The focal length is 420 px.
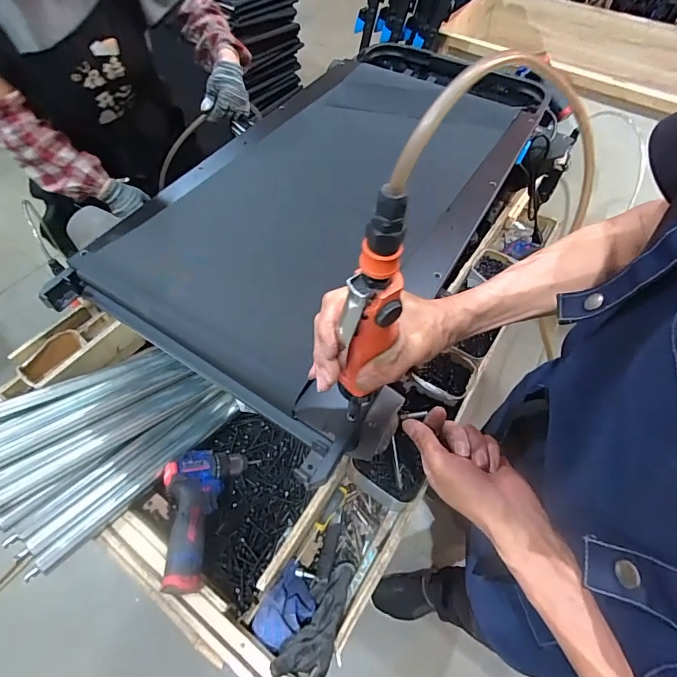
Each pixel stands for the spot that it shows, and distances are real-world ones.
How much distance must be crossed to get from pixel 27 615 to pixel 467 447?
1346 mm

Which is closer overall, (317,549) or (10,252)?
(317,549)

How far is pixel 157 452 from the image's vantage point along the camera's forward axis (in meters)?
0.768

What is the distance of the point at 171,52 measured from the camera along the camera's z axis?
0.967 meters

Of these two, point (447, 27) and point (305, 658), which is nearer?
point (305, 658)

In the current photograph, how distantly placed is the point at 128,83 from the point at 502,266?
93.0 cm

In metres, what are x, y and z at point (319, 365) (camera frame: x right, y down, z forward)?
(-0.017, 0.020, 0.349)

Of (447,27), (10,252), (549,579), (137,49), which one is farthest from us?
(10,252)

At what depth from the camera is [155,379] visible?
0.806 meters

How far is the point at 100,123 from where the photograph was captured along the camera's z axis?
821mm

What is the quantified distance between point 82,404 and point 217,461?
26.9 cm

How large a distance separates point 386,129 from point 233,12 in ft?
3.546

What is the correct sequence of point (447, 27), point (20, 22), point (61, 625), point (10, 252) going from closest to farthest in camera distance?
point (20, 22) → point (61, 625) → point (447, 27) → point (10, 252)

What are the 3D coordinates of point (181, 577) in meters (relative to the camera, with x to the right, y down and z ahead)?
(-0.227, 0.335, 0.630)

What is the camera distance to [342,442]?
48.9 cm

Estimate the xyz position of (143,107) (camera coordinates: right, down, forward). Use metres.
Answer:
(-0.429, -0.510, 0.846)

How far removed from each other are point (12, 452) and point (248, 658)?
19.01 inches

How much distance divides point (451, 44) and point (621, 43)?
0.755 metres

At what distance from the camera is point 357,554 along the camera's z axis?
0.763 meters

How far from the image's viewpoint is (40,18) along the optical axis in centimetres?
65.3

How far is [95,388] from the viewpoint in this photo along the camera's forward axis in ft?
2.549

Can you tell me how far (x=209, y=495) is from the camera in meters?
0.719

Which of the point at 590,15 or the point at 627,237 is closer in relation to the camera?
the point at 627,237
